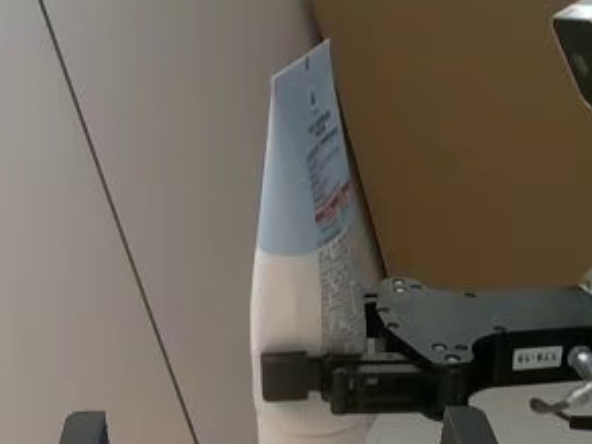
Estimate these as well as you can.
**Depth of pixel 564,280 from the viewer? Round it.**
Estimated at 94 cm.

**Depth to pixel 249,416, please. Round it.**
Somewhere near 72 cm.

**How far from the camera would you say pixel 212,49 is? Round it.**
It's 77 cm away.

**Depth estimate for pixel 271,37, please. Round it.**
It's about 89 cm away.

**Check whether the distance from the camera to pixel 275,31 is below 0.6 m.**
no

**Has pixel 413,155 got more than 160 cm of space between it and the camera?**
no

